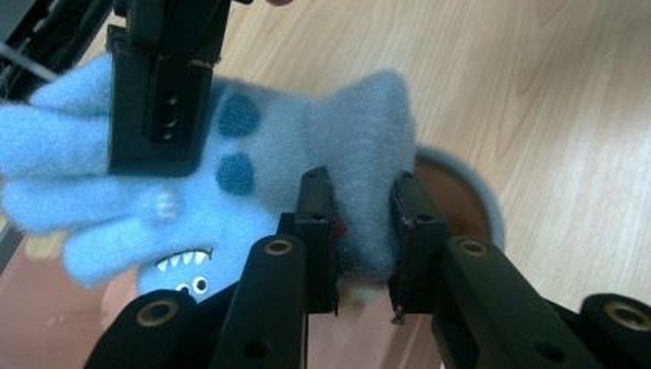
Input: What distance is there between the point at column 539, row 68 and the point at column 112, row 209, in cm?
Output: 26.4 cm
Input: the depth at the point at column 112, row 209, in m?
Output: 0.109 m
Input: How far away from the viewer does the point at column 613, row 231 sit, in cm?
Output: 18.4 cm
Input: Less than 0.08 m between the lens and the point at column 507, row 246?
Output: No
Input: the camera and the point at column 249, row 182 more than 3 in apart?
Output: Yes
